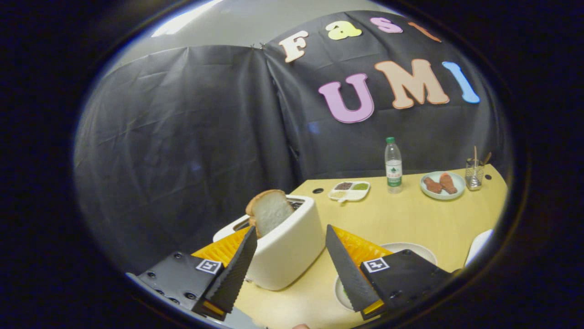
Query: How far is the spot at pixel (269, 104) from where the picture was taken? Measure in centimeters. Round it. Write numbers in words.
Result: eighty-eight centimetres
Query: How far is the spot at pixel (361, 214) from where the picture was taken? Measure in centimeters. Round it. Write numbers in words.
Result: forty-four centimetres
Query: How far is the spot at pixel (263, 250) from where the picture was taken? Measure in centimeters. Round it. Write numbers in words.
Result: eighteen centimetres
